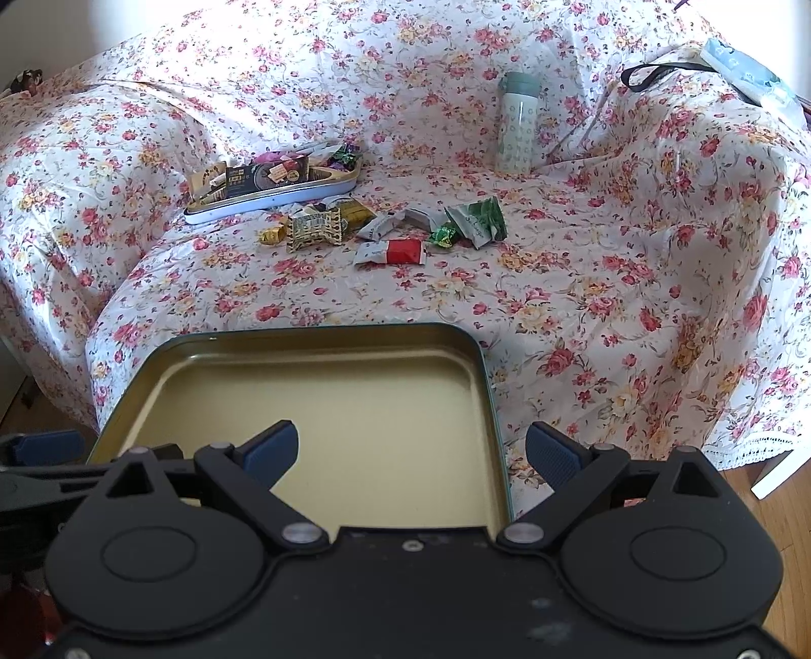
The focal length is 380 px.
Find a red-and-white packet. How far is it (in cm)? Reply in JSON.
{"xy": [406, 250], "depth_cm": 40.0}
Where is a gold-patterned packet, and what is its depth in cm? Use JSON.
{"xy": [322, 227], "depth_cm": 43.3}
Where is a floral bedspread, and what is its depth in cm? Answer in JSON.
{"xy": [637, 312], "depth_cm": 32.1}
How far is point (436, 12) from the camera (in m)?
0.438
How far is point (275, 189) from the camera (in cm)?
52.2
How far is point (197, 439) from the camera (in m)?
0.265
